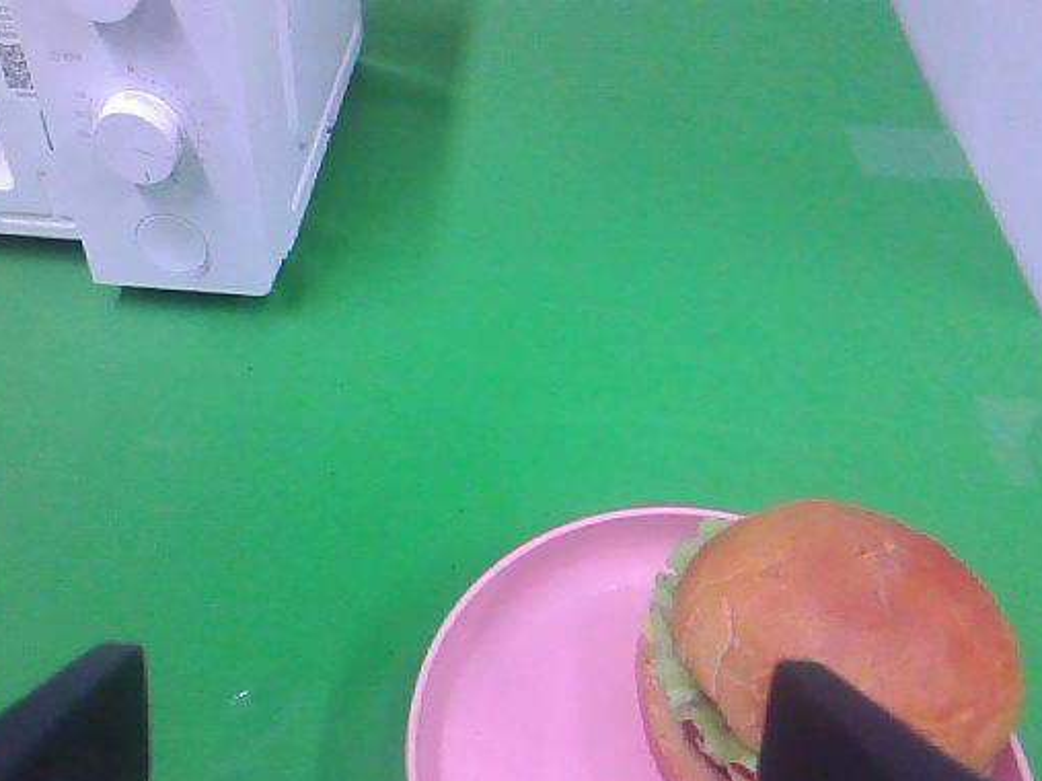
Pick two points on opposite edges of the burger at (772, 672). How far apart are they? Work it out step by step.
True size ≈ 12.1 cm
Edge pixels: (643, 717), (991, 597)
Apparent size = sqrt((991 - 643)^2 + (717 - 597)^2) = 368 px
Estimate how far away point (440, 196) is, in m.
0.603
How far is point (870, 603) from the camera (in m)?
0.293
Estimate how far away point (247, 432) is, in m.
0.480
